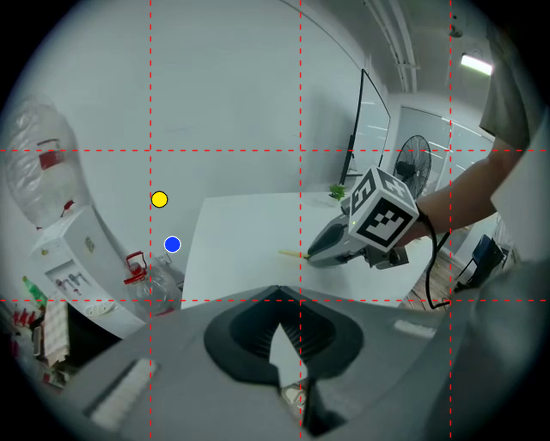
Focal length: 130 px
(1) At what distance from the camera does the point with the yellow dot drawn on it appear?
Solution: ~0.524 m
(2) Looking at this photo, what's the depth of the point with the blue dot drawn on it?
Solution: ~0.661 m
